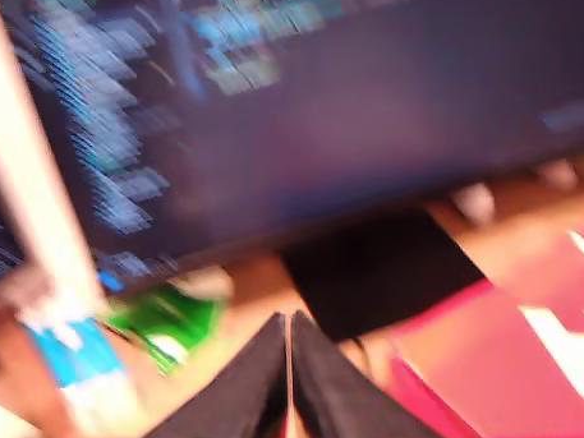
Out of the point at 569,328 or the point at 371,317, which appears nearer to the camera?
the point at 569,328

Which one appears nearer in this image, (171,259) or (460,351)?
(460,351)

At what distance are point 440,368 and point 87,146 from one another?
0.951ft

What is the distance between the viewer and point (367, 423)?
3.33 inches

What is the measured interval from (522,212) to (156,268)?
442 mm

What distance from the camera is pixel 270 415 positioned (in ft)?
0.330

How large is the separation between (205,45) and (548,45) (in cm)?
29.7

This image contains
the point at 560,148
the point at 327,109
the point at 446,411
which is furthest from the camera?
the point at 560,148

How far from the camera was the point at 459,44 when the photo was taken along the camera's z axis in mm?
470

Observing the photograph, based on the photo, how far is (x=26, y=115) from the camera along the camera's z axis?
389mm

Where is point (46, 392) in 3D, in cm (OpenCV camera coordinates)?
(-20.3, 14.4, 47.9)

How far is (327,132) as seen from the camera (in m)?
0.468

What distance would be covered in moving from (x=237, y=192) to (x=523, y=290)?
9.17 inches

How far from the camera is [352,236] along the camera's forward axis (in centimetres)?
67.5

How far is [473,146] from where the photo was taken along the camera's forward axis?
52.4cm

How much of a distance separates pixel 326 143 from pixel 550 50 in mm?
212

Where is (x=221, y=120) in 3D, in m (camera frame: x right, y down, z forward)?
(-0.053, -0.075, 0.434)

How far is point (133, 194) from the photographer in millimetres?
438

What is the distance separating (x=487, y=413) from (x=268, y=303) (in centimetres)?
28.3

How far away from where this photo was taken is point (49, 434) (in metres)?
0.484

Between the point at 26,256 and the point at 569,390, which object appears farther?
the point at 26,256

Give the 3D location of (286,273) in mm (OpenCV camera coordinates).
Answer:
(-6, 61, 642)

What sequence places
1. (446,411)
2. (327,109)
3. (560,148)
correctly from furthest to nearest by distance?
(560,148) → (327,109) → (446,411)
